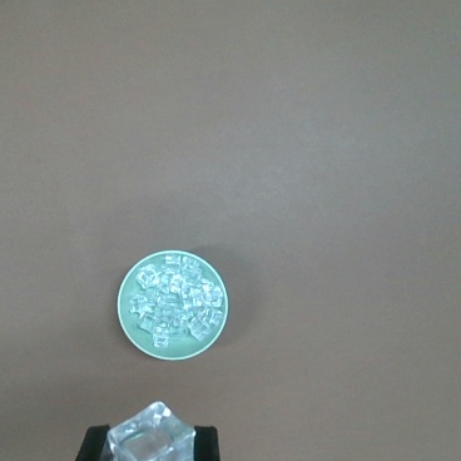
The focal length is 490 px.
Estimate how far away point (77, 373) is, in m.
0.65
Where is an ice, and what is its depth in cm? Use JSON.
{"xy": [150, 444], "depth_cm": 16.7}
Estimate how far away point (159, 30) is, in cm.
62.0
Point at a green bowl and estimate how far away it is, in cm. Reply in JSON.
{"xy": [184, 346], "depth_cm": 61.5}
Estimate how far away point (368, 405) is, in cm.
64.5
